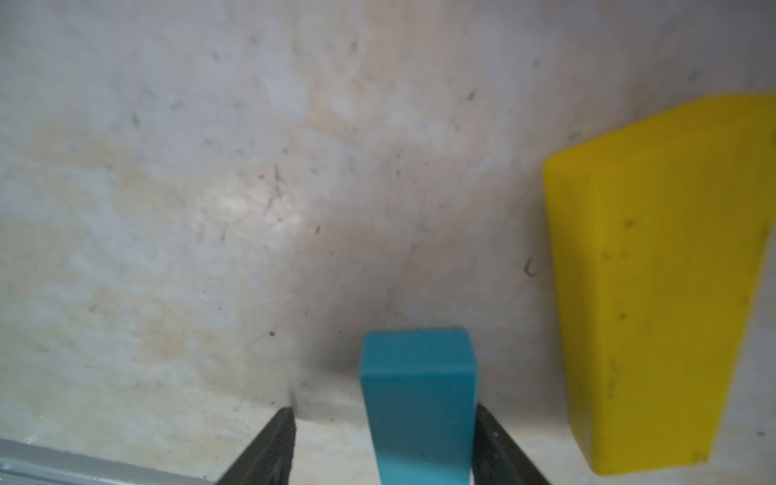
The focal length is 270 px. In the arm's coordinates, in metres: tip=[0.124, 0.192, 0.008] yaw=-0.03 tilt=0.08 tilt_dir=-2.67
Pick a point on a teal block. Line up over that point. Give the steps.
Teal block: at (418, 367)
Spot straight below the gripper: (385, 408)
Gap right in the picture ≈ 0.008 m
Gap up in the picture ≈ 0.037 m
Picture right, in the arm's axes = (cos(yaw), sin(yaw)) = (cos(-0.03), sin(-0.03)) = (1.000, -0.030)
Picture up, in the arm's axes = (-sin(yaw), cos(yaw)) = (0.030, 1.000)
Move = gap right × picture right + gap up × picture up = 0.008 × (1.000, -0.030) + 0.037 × (0.030, 1.000) = (0.009, 0.037) m
New position = tip + move = (0.124, 0.192) + (0.009, 0.037) = (0.133, 0.229) m
Distance to move = √(0.009² + 0.037²) = 0.038 m
Lined up to begin with (within 0.02 m)? 0.038 ≥ 0.02, so no
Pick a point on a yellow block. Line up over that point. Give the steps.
Yellow block: at (658, 277)
Spot straight below the gripper: (385, 408)
Gap right in the picture ≈ 0.049 m
Gap up in the picture ≈ 0.065 m
Picture right, in the arm's axes = (cos(yaw), sin(yaw)) = (cos(-0.03), sin(-0.03)) = (1.000, -0.030)
Picture up, in the arm's axes = (-sin(yaw), cos(yaw)) = (0.030, 1.000)
Move = gap right × picture right + gap up × picture up = 0.049 × (1.000, -0.030) + 0.065 × (0.030, 1.000) = (0.051, 0.064) m
New position = tip + move = (0.124, 0.192) + (0.051, 0.064) = (0.175, 0.256) m
Distance to move = √(0.051² + 0.064²) = 0.082 m
Lined up to begin with (within 0.02 m)? 0.082 ≥ 0.02, so no
